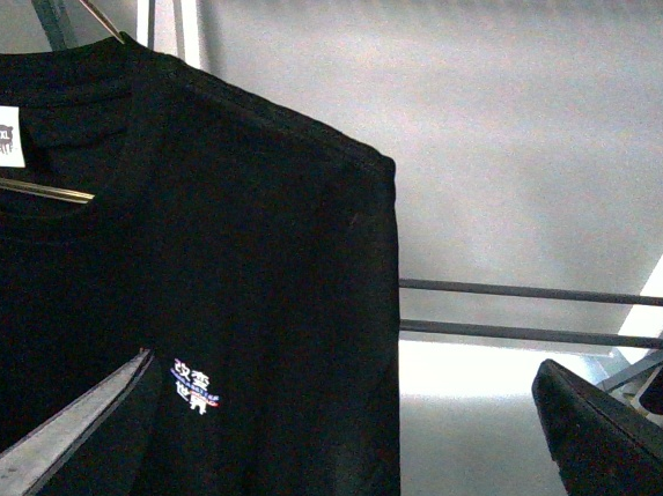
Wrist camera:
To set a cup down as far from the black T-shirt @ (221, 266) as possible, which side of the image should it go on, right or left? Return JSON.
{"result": "right"}
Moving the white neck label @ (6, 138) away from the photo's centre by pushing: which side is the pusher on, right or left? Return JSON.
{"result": "right"}
